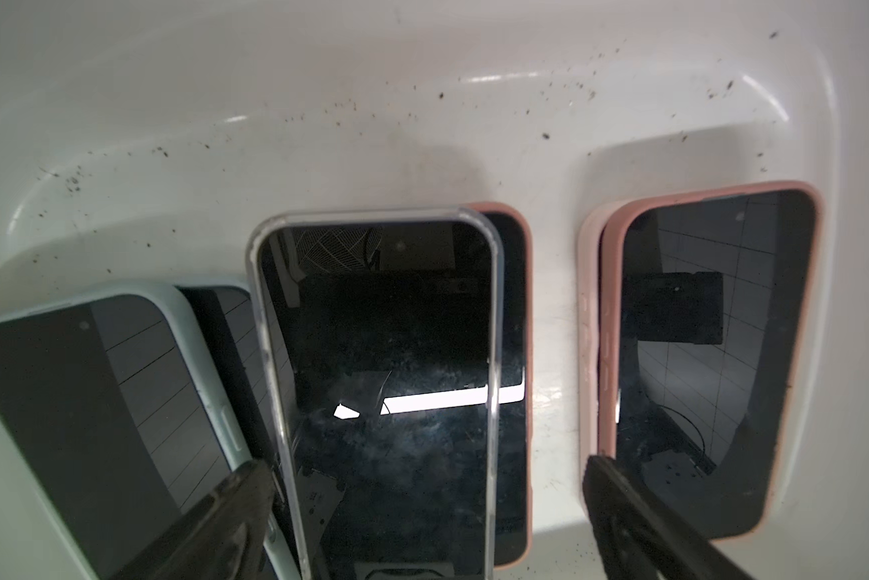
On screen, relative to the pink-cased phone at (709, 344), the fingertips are lower.
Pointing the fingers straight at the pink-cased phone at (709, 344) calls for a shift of 11 cm right and 1 cm up.
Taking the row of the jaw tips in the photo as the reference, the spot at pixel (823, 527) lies below it.
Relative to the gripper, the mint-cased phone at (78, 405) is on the left.
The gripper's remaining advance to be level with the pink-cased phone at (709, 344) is 4 cm.
